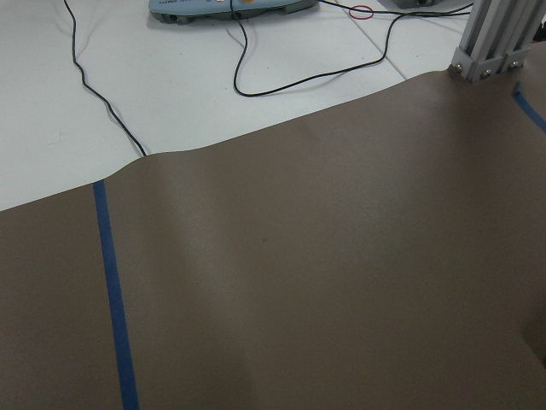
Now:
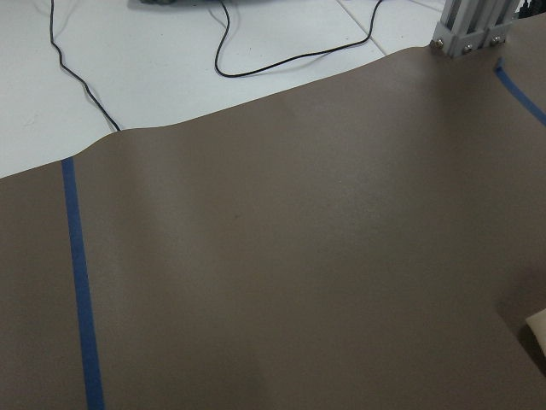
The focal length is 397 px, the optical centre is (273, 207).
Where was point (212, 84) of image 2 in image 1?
[231, 104]
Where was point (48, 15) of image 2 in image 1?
[70, 35]
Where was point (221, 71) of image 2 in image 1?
[240, 90]
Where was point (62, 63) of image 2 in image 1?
[85, 82]
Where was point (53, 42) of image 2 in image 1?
[75, 61]
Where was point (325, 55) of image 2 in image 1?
[341, 75]
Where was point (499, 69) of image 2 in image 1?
[517, 94]
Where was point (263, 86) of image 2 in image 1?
[281, 105]
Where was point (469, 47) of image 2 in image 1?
[488, 72]
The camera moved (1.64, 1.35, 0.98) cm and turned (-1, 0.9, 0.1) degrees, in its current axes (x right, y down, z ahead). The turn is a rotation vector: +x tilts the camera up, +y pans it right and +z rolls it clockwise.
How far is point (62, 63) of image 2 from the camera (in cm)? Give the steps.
In image 1: (85, 82)
Lens distortion: small
With the camera's turn undone = (85, 82) rotated by (1, -0.9, -0.1) degrees = (76, 74)
Parallax in x = 76 - 62 = 14 px
Pixels from centre = 76 - 273 = -197 px
Depth = (focal length * move right - pixels from centre * move ahead) / parallax = (397 * 1.64 - (-197) * 0.98) / 14 = (651.08 - (-193.06)) / 14 = 844.14 / 14 = 60.3 cm
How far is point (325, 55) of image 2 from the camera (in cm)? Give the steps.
In image 1: (341, 75)
Lens distortion: small
With the camera's turn undone = (341, 75) rotated by (1, -0.9, -0.1) degrees = (335, 67)
Parallax in y = 67 - 55 = 12 px
Pixels from centre = 67 - 207 = -140 px
Depth = (focal length * move down - pixels from centre * move ahead) / parallax = (397 * 1.35 - (-140) * 0.98) / 12 = (535.95 - (-137.2)) / 12 = 673.15 / 12 = 56.1 cm
